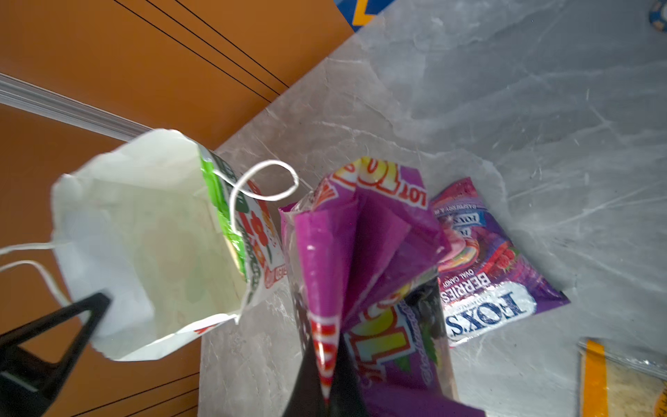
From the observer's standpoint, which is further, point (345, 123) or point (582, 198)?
point (345, 123)

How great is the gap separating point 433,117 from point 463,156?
0.071 metres

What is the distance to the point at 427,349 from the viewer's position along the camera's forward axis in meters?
0.089

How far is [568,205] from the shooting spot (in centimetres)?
23.8

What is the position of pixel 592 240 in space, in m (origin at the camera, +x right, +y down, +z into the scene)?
(0.256, 0.035, 0.224)

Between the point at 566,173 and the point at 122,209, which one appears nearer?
the point at 566,173

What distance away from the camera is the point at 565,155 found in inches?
9.64

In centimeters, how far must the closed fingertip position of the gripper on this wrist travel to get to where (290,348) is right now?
40.0

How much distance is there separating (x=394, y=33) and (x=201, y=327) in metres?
0.503

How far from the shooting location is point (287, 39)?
1.609 feet

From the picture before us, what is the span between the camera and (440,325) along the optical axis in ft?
0.324

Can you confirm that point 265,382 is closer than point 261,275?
No

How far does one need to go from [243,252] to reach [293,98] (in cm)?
44.0

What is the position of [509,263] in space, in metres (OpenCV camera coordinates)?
(0.185, 0.059, 0.235)

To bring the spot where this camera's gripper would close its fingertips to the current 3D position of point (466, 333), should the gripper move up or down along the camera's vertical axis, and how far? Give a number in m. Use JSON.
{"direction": "down", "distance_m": 0.083}

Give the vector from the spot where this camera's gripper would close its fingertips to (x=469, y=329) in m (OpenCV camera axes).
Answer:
(0.156, 0.078, 0.157)

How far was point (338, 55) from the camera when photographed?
19.23 inches

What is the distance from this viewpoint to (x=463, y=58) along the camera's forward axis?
328 mm

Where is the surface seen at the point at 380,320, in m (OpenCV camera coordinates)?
(0.020, 0.040, 0.084)

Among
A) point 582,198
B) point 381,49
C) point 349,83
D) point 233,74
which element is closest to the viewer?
point 582,198

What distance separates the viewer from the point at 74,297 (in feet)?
0.749

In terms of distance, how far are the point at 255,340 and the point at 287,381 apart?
0.114 meters

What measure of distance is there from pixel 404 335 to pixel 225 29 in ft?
1.867

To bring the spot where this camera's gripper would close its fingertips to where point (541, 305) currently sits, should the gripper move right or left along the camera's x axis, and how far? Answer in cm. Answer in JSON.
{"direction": "right", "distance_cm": 20.3}

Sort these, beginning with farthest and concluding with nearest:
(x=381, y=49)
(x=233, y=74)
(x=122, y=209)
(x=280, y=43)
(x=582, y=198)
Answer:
(x=233, y=74) > (x=280, y=43) > (x=381, y=49) > (x=122, y=209) > (x=582, y=198)

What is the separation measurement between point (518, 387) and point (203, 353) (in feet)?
2.200

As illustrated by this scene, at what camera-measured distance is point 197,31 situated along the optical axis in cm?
45.8
